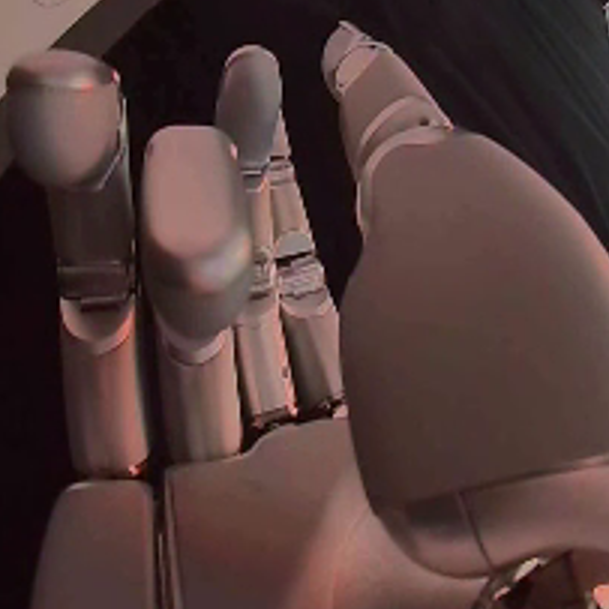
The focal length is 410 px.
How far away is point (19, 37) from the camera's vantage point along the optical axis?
17.9 centimetres

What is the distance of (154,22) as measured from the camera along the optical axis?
328 millimetres

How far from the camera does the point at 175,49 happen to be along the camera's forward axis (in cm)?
34.2

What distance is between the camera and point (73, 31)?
0.789 ft
